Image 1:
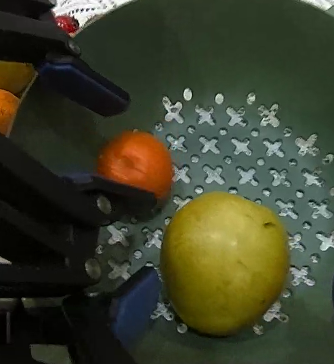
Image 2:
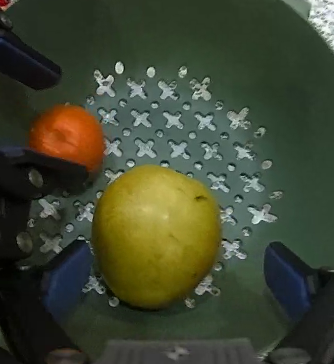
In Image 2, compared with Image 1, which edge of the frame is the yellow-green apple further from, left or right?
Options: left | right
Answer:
right
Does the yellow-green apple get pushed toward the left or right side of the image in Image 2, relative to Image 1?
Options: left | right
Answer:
left
